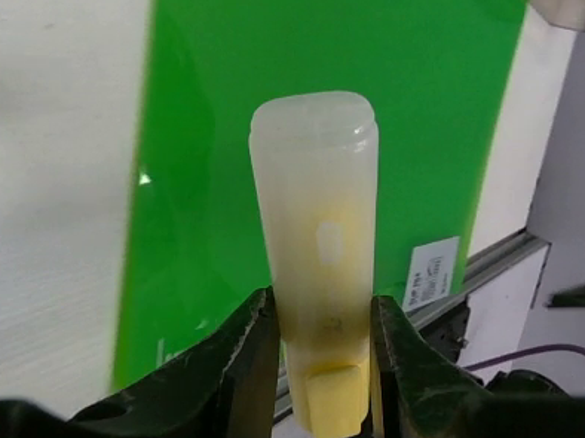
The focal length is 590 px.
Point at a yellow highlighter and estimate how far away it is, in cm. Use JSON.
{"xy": [314, 141], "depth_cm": 10.4}
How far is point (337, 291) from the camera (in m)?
0.13
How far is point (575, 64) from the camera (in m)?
0.61
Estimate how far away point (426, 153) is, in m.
0.40
